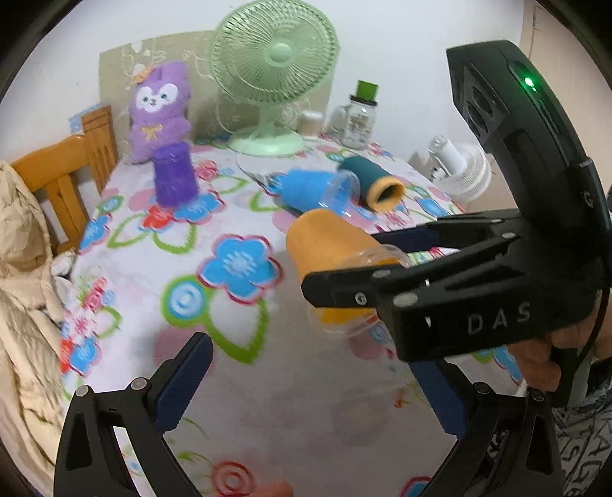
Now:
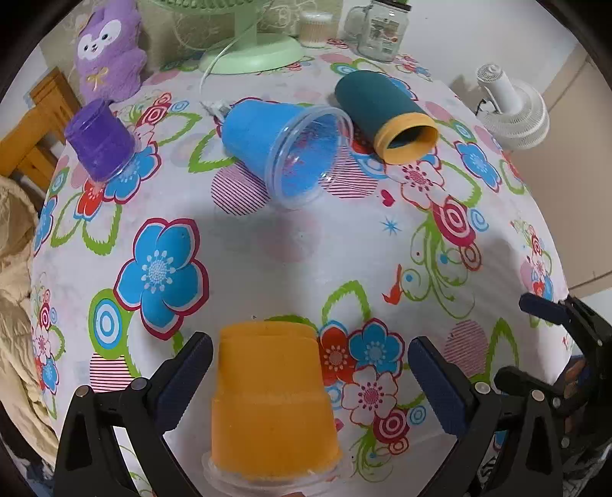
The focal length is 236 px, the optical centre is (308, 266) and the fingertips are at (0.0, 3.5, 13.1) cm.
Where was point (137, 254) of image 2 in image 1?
[219, 254]
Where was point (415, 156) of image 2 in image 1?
[391, 207]
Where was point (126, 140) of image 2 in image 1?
[195, 182]
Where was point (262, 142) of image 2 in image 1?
[317, 189]
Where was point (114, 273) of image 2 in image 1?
[194, 265]
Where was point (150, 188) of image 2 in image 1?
[222, 217]
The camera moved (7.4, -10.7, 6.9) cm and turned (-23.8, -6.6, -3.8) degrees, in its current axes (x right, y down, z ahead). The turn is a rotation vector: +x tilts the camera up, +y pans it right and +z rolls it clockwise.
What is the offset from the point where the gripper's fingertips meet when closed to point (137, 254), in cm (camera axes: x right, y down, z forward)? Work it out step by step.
In image 1: (219, 254)
Lens distortion: noticeable, but triangulation still works here
Corrected for the turn = (219, 254) rotated by (23.8, 6.6, 3.8) degrees = (245, 144)
Shift in y = 144 - 254 = -110 px
Pixels from centre = 144 - 266 = -122 px
Depth = (focal length · move down - pixels from centre · move ahead) / shift = (236 · (-10.7) - (-122) · 6.9) / (-110) = (-2525.2 - (-841.8)) / (-110) = -1683.4 / (-110) = 15.3 cm
Right of the camera ≈ -13.7 cm
Down from the camera ≈ -1.0 cm
Offset = (right, down, depth) - fingertips = (-13.7, -1.0, 15.3) - (0.0, 3.5, 13.1) = (-13.7, -4.5, 2.2) cm
Between the fingers? no
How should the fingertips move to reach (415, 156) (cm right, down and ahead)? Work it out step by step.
In image 1: (391, 207)
Lens distortion: too large to triangulate
Estimated depth ≈ 20.2 cm
Right of the camera ≈ 10.9 cm
Down from the camera ≈ -11.2 cm
Offset = (right, down, depth) - fingertips = (10.9, -11.2, 20.2) - (0.0, 3.5, 13.1) = (10.9, -14.7, 7.1) cm
Between the fingers? no
